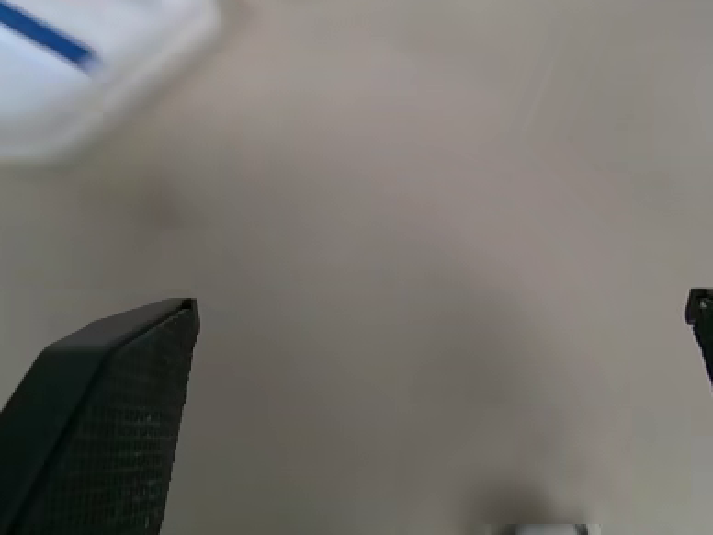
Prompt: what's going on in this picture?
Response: a close, blurry view of a plain greyish-beige surface between black gripper fingers, with part of a white object with a blue stripe at the top left and a small silvery and black thing cut off at the bottom edge.

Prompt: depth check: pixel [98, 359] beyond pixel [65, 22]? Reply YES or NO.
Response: NO

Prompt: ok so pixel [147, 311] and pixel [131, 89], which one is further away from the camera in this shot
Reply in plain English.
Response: Probably pixel [131, 89].

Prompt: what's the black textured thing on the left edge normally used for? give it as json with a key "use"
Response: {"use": "gripping and picking up objects"}

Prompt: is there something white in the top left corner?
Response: yes, there's a blurry white object in that corner.

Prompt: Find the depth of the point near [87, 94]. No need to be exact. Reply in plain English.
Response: Roughly 20 centimeters from the viewpoint.

